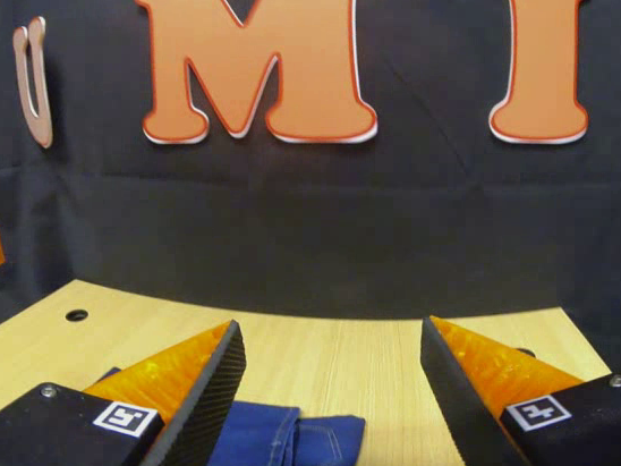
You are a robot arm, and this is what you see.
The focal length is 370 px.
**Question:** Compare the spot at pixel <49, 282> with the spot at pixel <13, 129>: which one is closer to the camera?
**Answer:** the spot at pixel <13, 129>

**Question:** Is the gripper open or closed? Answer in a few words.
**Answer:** It is open.

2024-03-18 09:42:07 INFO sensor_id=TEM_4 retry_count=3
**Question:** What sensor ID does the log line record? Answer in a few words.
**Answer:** TEM_4

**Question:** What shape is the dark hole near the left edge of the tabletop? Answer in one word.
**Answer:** Oval

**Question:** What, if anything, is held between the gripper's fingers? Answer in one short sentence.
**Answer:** The gripper isn't holding anything.

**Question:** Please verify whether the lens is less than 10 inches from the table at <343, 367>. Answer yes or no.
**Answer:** no

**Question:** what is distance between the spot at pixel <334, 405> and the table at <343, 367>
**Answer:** about 3.7 inches

